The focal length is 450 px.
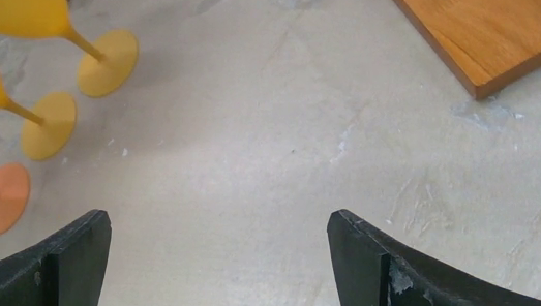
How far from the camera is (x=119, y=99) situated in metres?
0.404

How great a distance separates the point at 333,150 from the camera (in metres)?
0.308

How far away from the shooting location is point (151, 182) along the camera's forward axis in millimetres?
355

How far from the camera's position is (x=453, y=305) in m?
0.075

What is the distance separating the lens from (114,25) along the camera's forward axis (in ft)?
1.462

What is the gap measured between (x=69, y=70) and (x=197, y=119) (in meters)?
0.180

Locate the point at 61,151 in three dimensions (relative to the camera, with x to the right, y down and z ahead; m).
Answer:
(-0.199, -0.002, 0.408)

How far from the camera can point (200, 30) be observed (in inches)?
15.64

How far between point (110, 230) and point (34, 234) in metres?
0.289

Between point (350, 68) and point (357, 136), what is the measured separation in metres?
0.053

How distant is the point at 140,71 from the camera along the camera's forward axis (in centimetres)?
40.7

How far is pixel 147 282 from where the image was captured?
0.323 metres

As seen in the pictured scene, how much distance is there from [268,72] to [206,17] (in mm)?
94

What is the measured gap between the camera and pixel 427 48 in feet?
1.019

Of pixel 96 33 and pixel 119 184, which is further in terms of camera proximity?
pixel 96 33

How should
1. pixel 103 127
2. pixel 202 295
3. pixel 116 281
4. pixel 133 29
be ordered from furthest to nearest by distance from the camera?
pixel 133 29, pixel 103 127, pixel 116 281, pixel 202 295

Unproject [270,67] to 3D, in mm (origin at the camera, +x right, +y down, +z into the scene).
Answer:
(-1, -66, 353)

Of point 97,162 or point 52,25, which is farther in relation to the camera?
point 97,162

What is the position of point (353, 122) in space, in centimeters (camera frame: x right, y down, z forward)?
(5.4, -2.0, 31.0)

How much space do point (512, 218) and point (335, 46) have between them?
164 millimetres

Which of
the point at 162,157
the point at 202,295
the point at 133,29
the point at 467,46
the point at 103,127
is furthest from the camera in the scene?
the point at 133,29

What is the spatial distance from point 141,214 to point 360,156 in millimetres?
173
